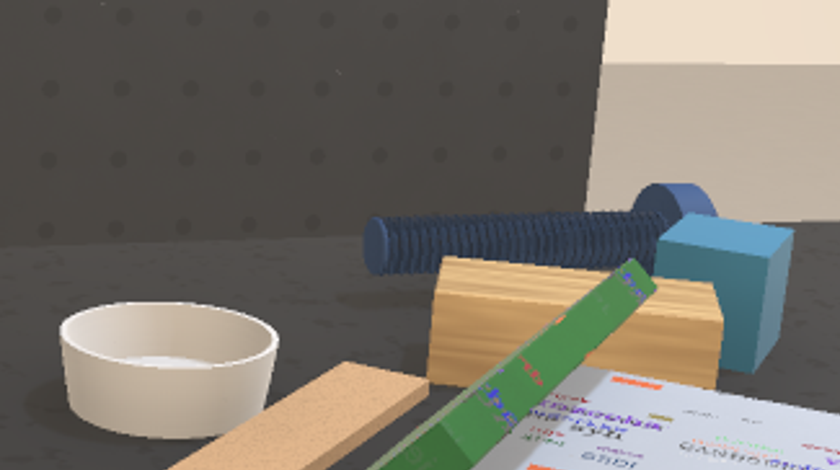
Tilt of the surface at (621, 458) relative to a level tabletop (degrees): 0
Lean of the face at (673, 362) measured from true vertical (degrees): 0
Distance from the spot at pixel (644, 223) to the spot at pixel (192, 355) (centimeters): 19
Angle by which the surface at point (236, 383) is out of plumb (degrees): 9
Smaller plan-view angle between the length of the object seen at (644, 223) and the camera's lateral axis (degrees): 24
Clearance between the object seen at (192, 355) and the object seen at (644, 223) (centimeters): 9
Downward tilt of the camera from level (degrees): 14
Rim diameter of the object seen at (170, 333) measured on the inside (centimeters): 5
